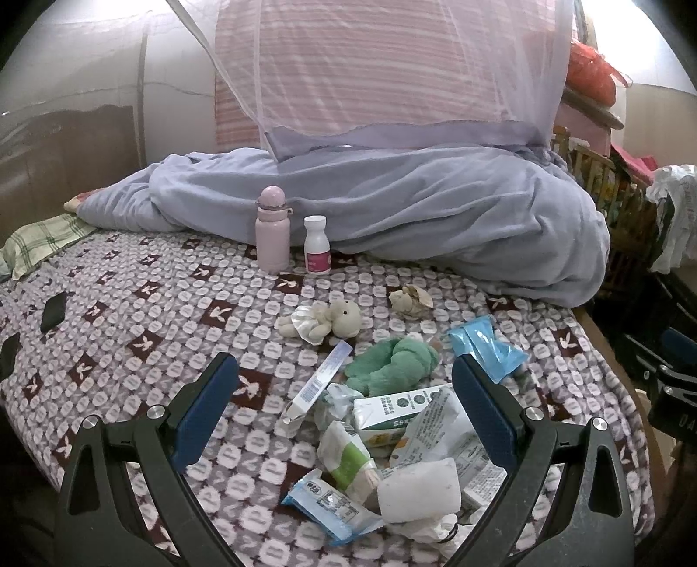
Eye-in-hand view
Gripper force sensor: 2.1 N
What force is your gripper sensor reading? My gripper force sensor reads 2.1 N.
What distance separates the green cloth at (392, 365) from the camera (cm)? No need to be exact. 29 cm
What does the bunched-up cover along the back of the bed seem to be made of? Soft fabric
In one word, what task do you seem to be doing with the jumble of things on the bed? Tidying
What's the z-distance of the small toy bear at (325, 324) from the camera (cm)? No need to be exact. 37 cm
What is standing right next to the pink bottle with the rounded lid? A white bottle
